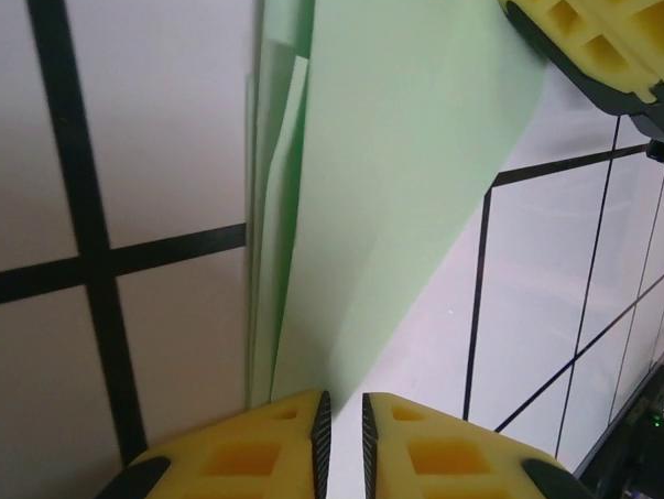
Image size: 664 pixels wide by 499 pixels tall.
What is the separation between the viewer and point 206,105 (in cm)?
6.4

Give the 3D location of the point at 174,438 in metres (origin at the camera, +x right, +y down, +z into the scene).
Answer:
(-0.026, 0.032, 0.073)

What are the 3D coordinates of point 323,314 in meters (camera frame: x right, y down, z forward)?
(-0.002, 0.013, 0.090)

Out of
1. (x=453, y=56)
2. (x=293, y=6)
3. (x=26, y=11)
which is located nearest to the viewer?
(x=26, y=11)

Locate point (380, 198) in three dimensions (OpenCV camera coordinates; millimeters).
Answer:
(10, -11, 93)

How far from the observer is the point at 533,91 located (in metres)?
0.126

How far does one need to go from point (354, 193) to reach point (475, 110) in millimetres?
45

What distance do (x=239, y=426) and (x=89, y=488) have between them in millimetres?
23

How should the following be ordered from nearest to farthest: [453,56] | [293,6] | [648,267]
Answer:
[293,6] → [453,56] → [648,267]

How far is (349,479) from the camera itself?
0.358 feet

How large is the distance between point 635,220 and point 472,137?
177mm

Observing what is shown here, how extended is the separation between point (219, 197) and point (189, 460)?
4.0cm

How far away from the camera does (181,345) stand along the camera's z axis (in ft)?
0.229

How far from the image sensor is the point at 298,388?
0.090 m

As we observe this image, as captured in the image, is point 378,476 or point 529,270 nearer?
point 378,476

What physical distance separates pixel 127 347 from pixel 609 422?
13.96 inches

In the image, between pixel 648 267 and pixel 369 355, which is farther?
pixel 648 267

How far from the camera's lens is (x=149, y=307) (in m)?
0.065

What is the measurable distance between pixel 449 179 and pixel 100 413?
0.088 metres

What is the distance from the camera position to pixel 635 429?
0.335 m

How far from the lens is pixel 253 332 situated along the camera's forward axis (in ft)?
0.259

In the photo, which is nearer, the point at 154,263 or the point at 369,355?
the point at 154,263

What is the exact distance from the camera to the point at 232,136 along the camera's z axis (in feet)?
0.222
